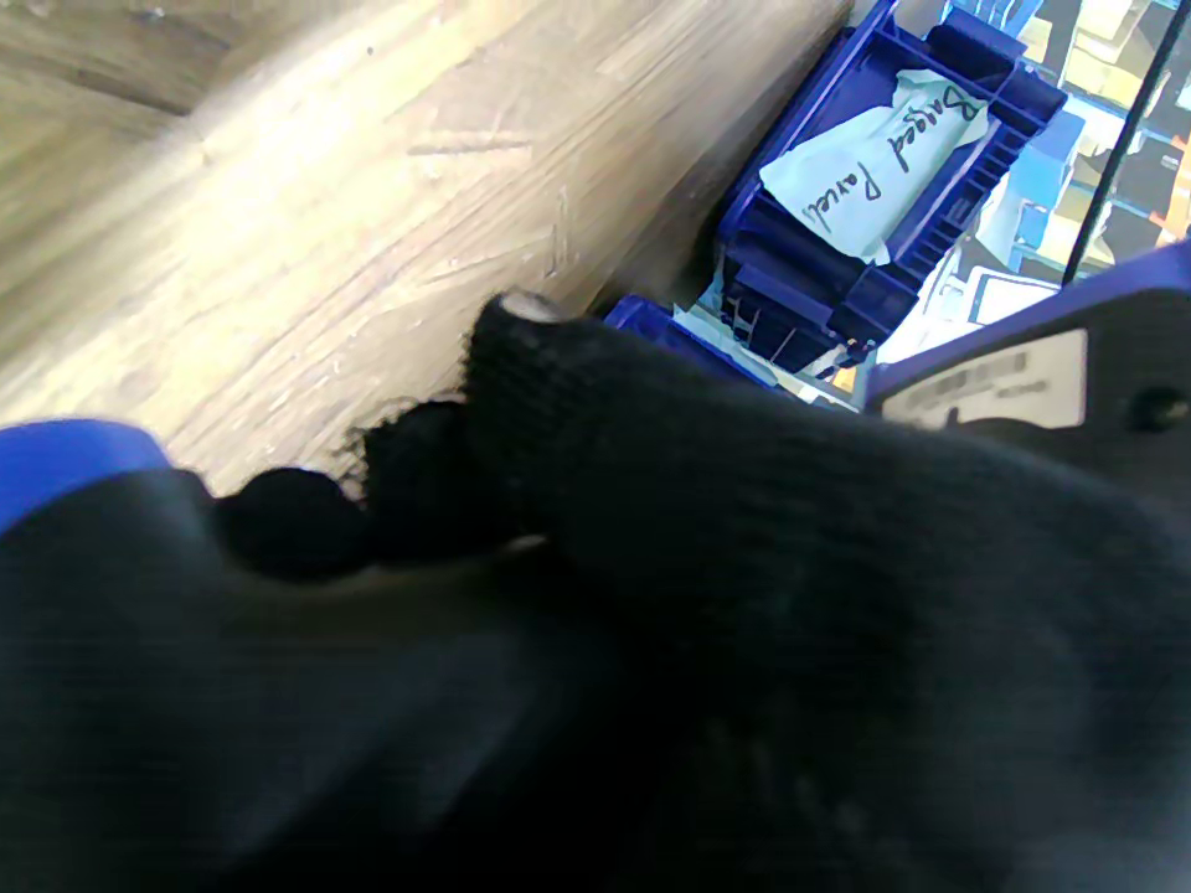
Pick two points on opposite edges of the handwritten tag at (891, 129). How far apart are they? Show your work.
Real span ≈ 12.9 cm
Endpoints: (811, 232), (936, 73)
Span in the image = sqrt((936 - 811)^2 + (232 - 73)^2) = 202 px
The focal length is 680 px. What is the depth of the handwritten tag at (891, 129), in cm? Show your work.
Distance from the camera = focal length * real span / span in the image = 680 * 12.9 / 202 = 43.4 cm
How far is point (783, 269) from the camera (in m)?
0.451
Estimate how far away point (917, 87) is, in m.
0.435
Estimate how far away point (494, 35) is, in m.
0.153
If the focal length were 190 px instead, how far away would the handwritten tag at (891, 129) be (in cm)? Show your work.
Distance from the camera = focal length * real span / span in the image = 190 * 12.9 / 202 = 12.1 cm
